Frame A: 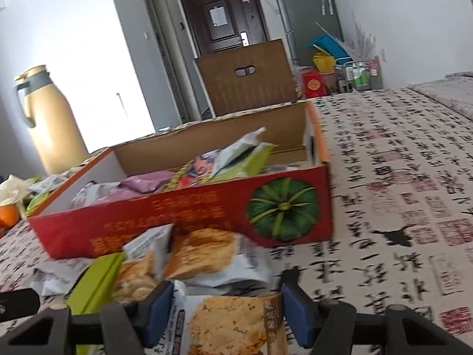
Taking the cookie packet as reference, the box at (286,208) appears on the right side in the photo.
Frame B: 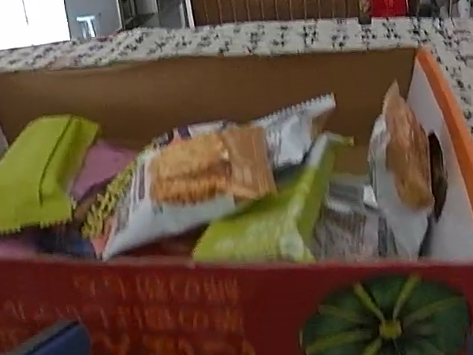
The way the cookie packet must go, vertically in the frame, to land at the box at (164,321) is down.
